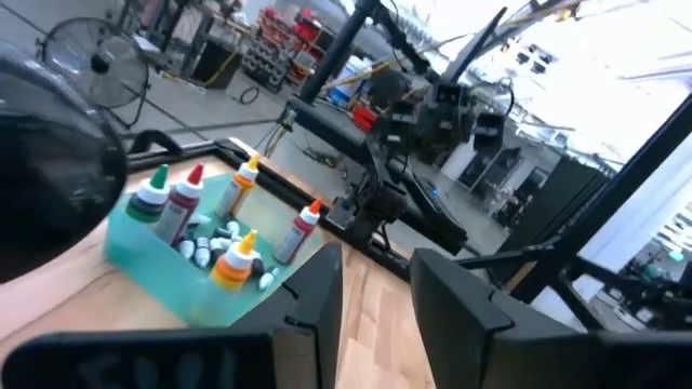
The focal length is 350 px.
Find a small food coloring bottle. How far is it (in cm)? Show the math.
Location: (241, 184)
Edges: (222, 219), (256, 155)
Size in pixels = sqrt((256 - 222)^2 + (219 - 155)^2) = 72 px
True size: about 11.7 cm
Depth = focal length * true size / size in pixels = 350 * 11.7 / 72 = 56.9 cm
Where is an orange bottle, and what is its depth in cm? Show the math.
Location: (231, 269)
Edges: (220, 286), (256, 235)
Size in pixels = sqrt((256 - 220)^2 + (286 - 235)^2) = 62 px
True size: about 6.1 cm
Depth = focal length * true size / size in pixels = 350 * 6.1 / 62 = 34.4 cm
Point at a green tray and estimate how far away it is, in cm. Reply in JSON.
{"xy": [208, 307], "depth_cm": 35.5}
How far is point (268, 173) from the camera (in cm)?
78.2
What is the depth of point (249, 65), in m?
4.382
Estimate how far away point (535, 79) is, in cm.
384.1
